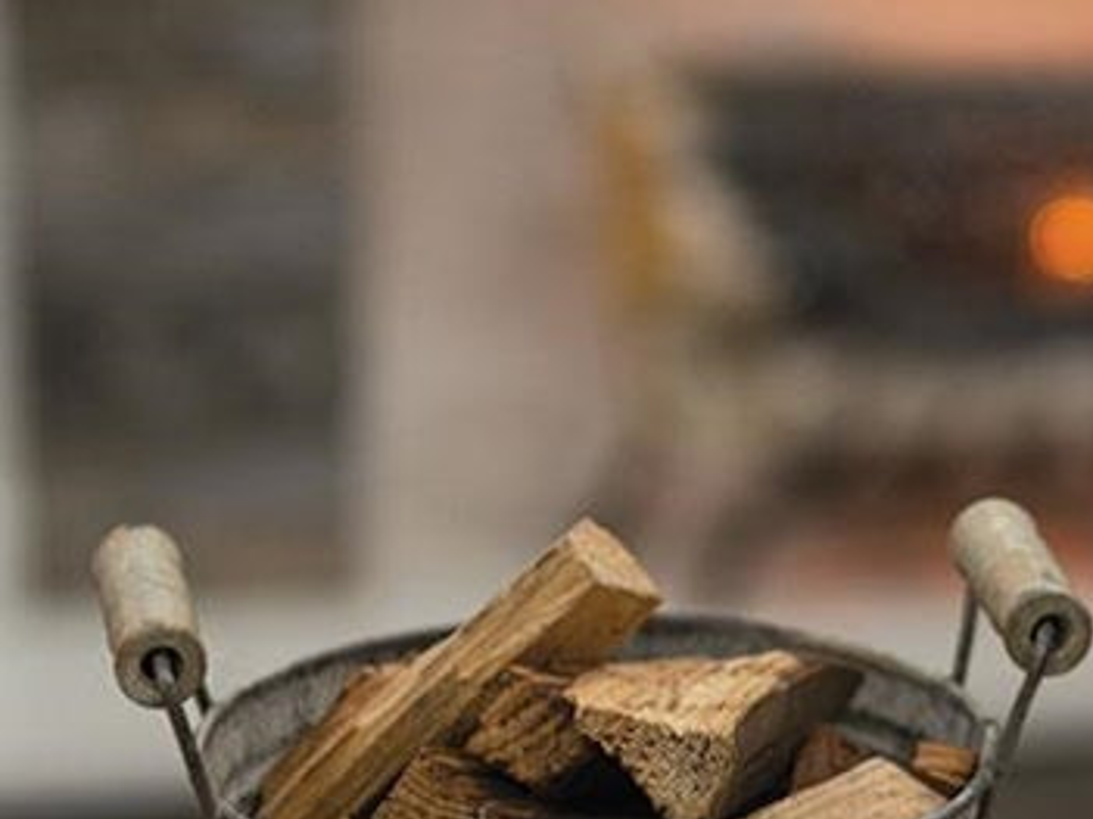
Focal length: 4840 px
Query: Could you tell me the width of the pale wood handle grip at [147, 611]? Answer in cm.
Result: About 2.1 cm.
